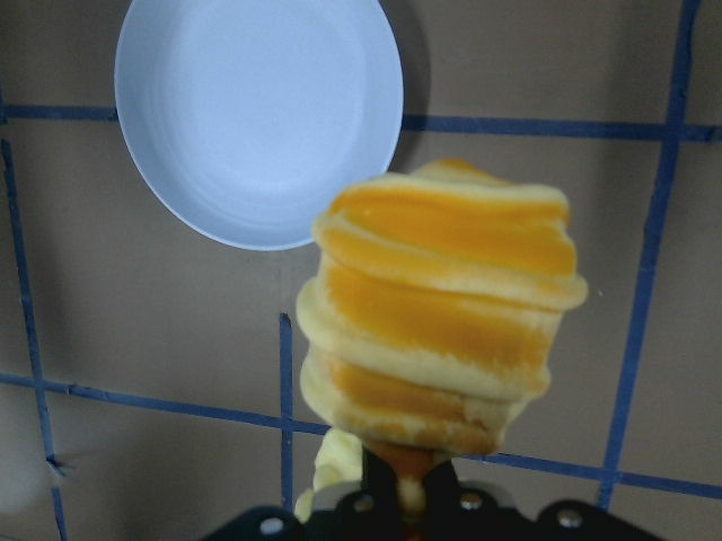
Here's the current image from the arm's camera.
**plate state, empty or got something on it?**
The plate is empty.

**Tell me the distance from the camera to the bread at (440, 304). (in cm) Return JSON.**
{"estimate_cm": 10.8}

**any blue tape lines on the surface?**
Yes, blue tape lines cross the surface.

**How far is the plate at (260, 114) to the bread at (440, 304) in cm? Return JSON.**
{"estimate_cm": 27.5}

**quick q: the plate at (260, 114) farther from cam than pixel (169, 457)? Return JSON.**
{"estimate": false}

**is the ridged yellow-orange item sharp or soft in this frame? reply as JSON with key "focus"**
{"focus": "soft"}

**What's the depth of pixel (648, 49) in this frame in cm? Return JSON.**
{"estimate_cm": 28.9}

